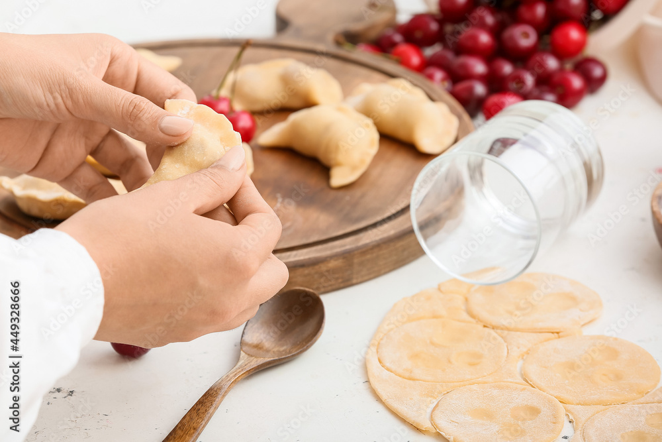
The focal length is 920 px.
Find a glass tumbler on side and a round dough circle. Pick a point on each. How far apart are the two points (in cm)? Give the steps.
Glass tumbler on side: pixel (506, 191), depth ~ 53.1 cm
Round dough circle: pixel (592, 370), depth ~ 43.0 cm
Difference in the image plane ~ 8.9 cm
Depth difference = 53.1 - 43.0 = 10.1 cm
Distance = sqrt(difference in the image plane**2 + depth difference**2) = sqrt(8.9**2 + 10.1**2) = 13.5 cm
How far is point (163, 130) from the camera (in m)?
0.405
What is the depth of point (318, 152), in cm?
56.9
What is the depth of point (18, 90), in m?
0.424
